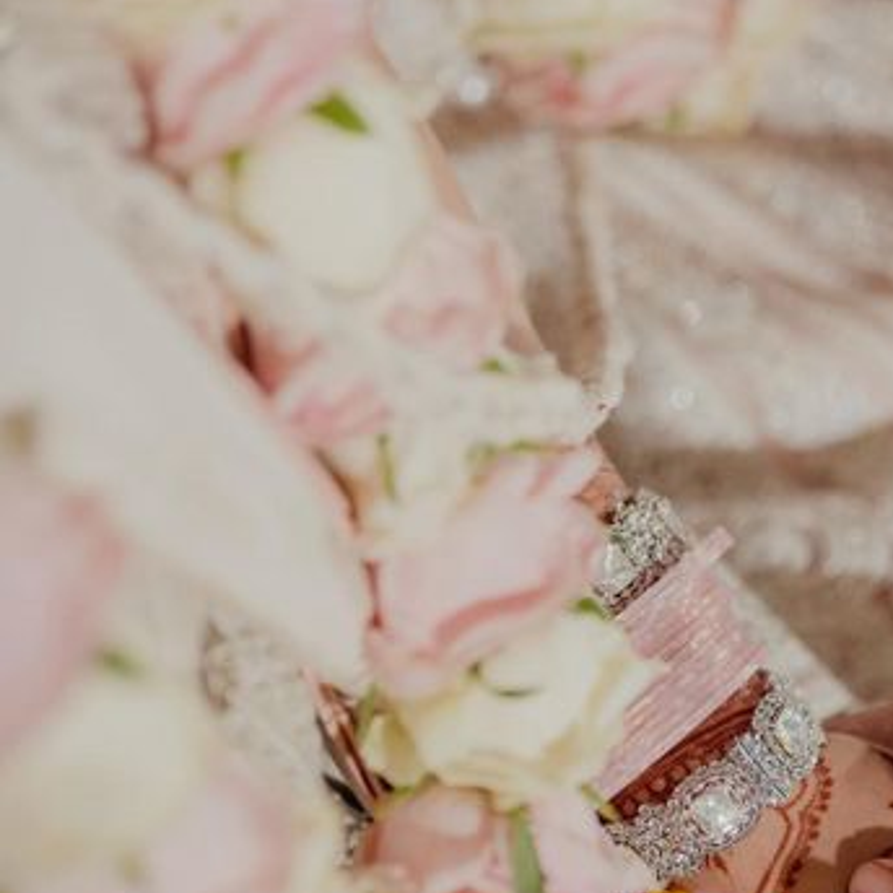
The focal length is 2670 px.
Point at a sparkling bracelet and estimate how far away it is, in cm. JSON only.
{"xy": [728, 790], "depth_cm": 72.3}
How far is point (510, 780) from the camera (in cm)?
50.8
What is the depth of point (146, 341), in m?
0.45
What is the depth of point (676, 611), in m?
0.70
